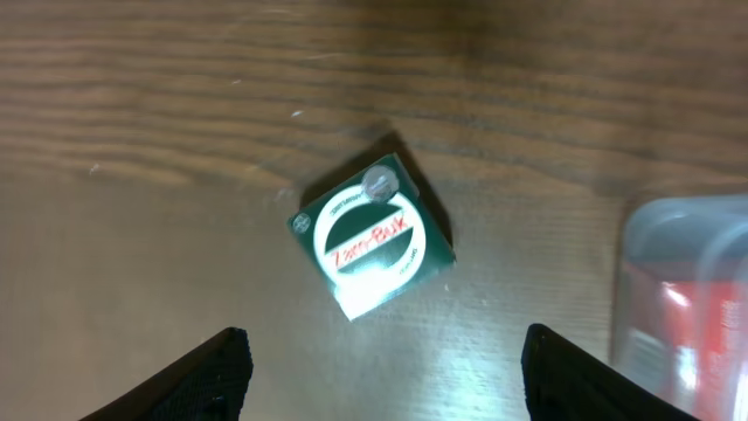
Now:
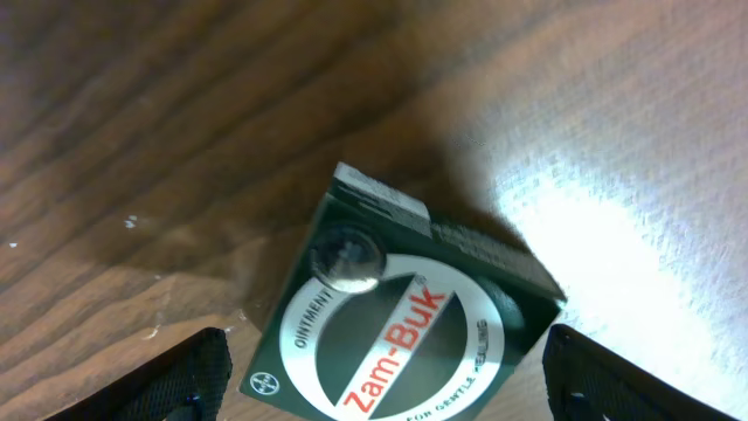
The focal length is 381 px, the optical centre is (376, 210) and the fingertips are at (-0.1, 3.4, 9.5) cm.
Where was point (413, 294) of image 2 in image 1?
[395, 216]
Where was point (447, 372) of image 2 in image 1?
[385, 265]
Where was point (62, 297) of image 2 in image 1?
[229, 119]
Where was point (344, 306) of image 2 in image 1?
[363, 205]
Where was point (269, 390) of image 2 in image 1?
[300, 228]
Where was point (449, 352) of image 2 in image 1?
[392, 255]
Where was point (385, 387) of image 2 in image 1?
[354, 257]
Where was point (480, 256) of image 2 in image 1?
[431, 221]
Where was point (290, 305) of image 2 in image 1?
[341, 191]
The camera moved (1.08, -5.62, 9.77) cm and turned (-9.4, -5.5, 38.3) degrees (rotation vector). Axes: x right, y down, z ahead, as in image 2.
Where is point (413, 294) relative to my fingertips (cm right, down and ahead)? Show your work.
Match in image 1: (395, 216)
Lens distortion: small
With the camera's turn undone = (395, 216) rotated by (9.4, 5.5, -38.3) degrees = (409, 132)
Disparity in y = 132 - 294 = -162 px
Pixels from centre = 132 - 210 = -78 px
Depth = (focal length * move down - pixels from centre * move ahead) / disparity = (381 * (-5.62) - (-78) * 9.77) / (-162) = (-2141.22 - (-762.06)) / (-162) = -1379.16 / (-162) = 8.5 cm
Right of the camera = (x - centre x) * depth / focal length = (413 - 376) * 8.5 / 381 = 0.8 cm
Down from the camera = (y - centre y) * depth / focal length = (294 - 210) * 8.5 / 381 = 1.9 cm
From the fingertips = (right, down, depth) - fingertips = (0.8, 1.9, 8.5) - (-0.1, 3.4, 9.5) = (0.9, -1.5, -1.0) cm
Is that point where the fingertips would close? maybe
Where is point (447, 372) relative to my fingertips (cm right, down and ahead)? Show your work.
Match in image 1: (385, 265)
Lens distortion: small
With the camera's turn undone = (385, 265) rotated by (9.4, 5.5, -38.3) degrees = (431, 178)
Disparity in y = 178 - 372 = -194 px
Pixels from centre = 178 - 210 = -32 px
Depth = (focal length * move down - pixels from centre * move ahead) / disparity = (381 * (-5.62) - (-32) * 9.77) / (-194) = (-2141.22 - (-312.64)) / (-194) = -1828.58 / (-194) = 9.4 cm
Right of the camera = (x - centre x) * depth / focal length = (447 - 376) * 9.4 / 381 = 1.8 cm
Down from the camera = (y - centre y) * depth / focal length = (372 - 210) * 9.4 / 381 = 4.0 cm
From the fingertips = (right, down, depth) - fingertips = (1.8, 4.0, 9.4) - (-0.1, 3.4, 9.5) = (1.9, 0.6, -0.1) cm
Is that point where the fingertips would close? yes
